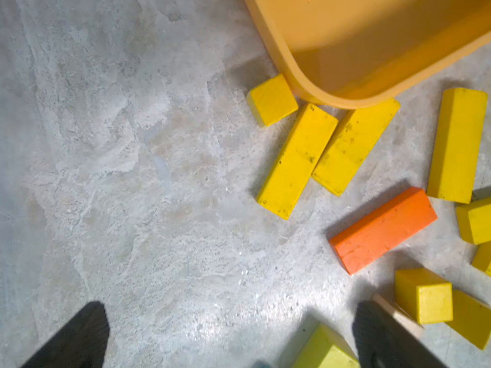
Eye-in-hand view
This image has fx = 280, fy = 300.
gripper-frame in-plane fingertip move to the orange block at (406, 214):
Right: 5.8 inches / down: 2.6 inches.
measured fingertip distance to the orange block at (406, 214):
8.1 inches.
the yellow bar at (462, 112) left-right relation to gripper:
Right.
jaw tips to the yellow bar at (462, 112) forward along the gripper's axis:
6.5 inches.
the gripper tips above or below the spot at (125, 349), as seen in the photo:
Above.
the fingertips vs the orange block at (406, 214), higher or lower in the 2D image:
Lower.
